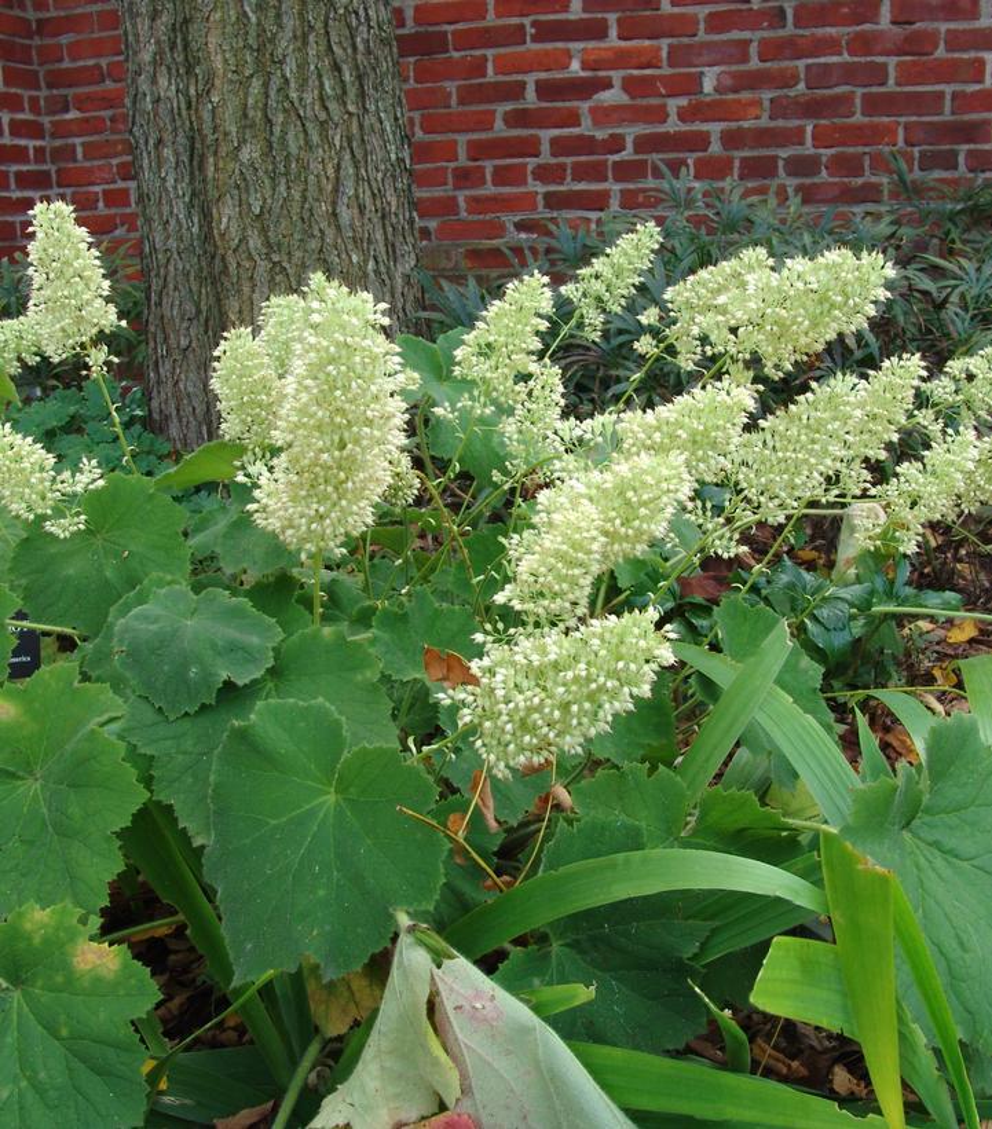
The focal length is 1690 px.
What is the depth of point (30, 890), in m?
1.061
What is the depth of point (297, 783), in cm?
106.2
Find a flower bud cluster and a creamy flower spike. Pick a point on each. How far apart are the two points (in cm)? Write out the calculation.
Flower bud cluster: at (557, 686), depth ≈ 96.4 cm
Creamy flower spike: at (333, 425), depth ≈ 109.6 cm
Offset across the image ≈ 21.3 cm
Depth offset = 109.6 − 96.4 = 13.2 cm
Total distance = √(offset across the image² + depth offset²) = √(21.3² + 13.2²) = 25.1 cm
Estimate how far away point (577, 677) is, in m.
0.961
